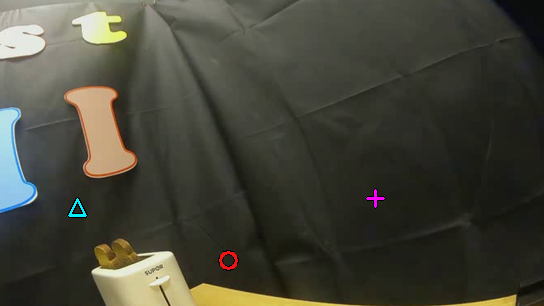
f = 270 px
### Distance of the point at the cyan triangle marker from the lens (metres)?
About 0.359 metres

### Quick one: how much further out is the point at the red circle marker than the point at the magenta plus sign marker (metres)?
About 0.108 metres

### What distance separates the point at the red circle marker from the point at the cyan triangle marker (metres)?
About 0.332 metres

